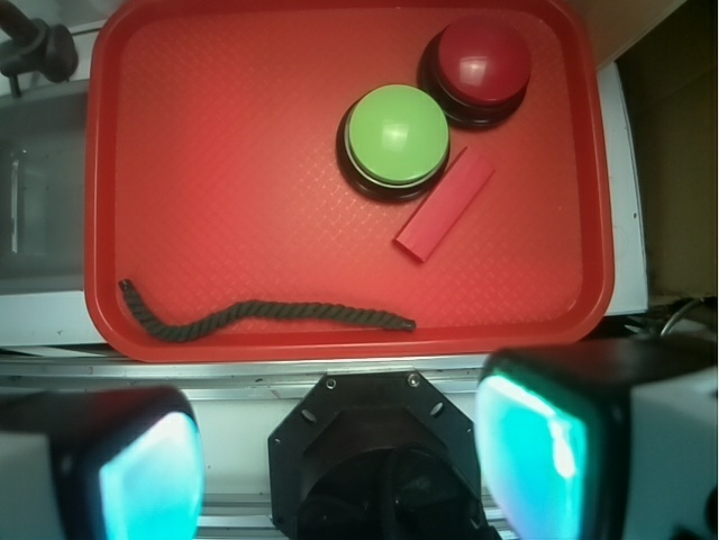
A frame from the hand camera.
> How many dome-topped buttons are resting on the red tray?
There are two dome-topped buttons on the tray.
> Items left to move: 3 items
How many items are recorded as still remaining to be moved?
3 items
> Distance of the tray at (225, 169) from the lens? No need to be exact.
0.31 m.
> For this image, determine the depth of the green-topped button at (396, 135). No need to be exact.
0.27 m.
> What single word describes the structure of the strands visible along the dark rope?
Twisted
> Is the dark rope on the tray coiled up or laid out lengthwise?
Laid out lengthwise
